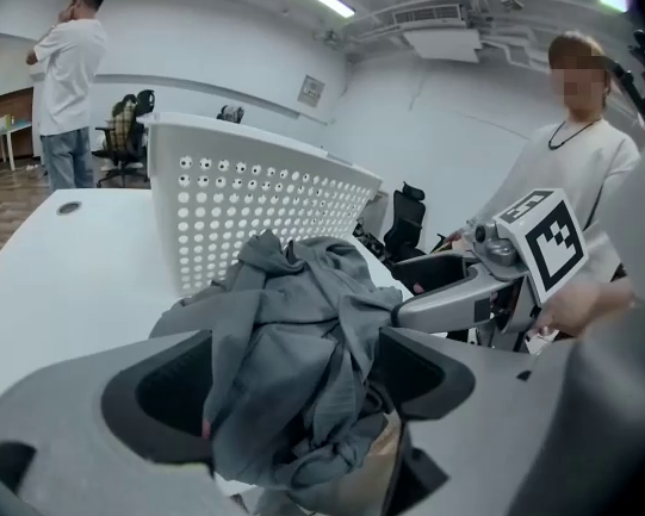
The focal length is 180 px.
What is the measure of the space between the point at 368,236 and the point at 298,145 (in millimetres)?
2110

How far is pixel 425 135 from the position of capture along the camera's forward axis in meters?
1.94

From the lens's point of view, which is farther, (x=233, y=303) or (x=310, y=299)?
(x=310, y=299)

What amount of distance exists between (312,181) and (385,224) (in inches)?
99.92

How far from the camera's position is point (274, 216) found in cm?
20.0

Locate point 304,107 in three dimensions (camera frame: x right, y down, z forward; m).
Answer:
(-0.266, -2.890, 2.794)

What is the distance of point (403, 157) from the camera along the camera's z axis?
2.20 meters

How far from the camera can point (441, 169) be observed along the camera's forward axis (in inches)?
73.05

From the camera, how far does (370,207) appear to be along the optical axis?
2.70 m

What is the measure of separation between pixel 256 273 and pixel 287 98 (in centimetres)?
381.8

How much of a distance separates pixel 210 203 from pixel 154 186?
51 millimetres

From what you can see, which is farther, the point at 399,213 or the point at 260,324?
the point at 399,213

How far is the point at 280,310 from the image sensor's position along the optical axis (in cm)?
13.3

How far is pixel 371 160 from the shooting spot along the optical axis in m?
2.59

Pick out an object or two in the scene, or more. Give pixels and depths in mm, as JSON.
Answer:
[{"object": "grey cloth", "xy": [301, 333], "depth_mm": 133}, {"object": "basket", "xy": [239, 216], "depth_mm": 169}]

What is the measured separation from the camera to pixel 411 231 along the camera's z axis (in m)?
1.86

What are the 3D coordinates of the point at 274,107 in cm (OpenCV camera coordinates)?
(-80.4, -276.7, 259.2)

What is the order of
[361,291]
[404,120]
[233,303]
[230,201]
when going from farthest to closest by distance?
[404,120], [361,291], [230,201], [233,303]
